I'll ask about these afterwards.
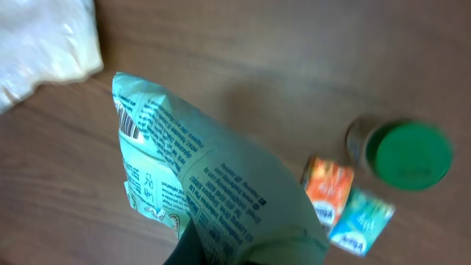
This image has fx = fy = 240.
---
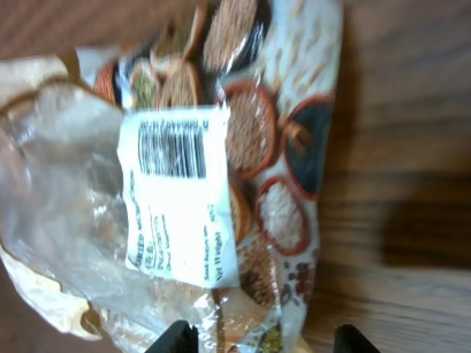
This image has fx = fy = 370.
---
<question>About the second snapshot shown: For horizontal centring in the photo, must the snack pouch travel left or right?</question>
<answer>Right.</answer>
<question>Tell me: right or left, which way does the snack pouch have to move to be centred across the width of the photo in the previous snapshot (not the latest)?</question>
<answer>Left.</answer>
